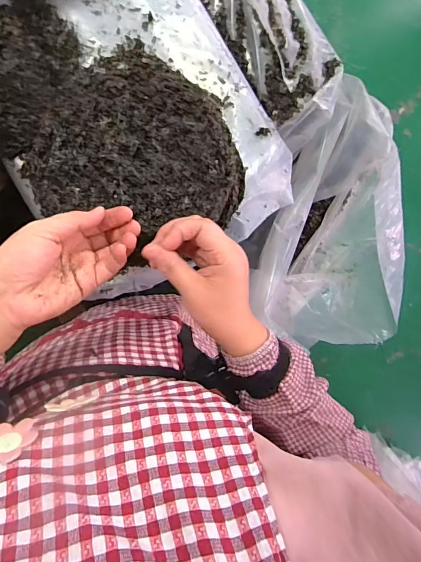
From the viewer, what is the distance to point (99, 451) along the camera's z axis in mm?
265

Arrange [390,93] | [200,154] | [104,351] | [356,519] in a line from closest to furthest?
[356,519] < [200,154] < [104,351] < [390,93]

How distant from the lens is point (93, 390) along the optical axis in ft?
1.19

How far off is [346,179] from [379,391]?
919 mm

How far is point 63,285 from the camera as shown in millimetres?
337

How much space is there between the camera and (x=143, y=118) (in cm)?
40.6

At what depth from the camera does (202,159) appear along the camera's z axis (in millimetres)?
407

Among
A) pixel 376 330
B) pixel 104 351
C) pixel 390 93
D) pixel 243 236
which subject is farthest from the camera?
pixel 390 93

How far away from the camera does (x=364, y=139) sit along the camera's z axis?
832 millimetres

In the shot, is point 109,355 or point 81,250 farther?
point 109,355

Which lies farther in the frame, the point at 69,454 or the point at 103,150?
the point at 103,150

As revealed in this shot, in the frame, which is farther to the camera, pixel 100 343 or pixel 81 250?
pixel 100 343

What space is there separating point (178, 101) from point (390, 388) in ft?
4.67

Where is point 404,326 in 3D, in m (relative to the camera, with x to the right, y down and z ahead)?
(0.760, 0.179, 1.504)

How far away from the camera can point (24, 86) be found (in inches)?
20.66

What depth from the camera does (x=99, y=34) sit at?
55.7 cm

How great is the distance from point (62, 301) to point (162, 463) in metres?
0.16

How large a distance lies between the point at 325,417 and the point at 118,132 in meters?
0.38

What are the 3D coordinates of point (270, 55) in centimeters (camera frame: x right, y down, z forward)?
(9.7, -36.5, 62.1)

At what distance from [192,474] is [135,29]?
59.4 cm

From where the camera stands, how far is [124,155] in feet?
1.35

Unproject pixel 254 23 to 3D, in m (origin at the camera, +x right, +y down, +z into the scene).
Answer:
(0.071, -0.414, 0.617)

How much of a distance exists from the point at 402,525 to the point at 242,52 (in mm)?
662
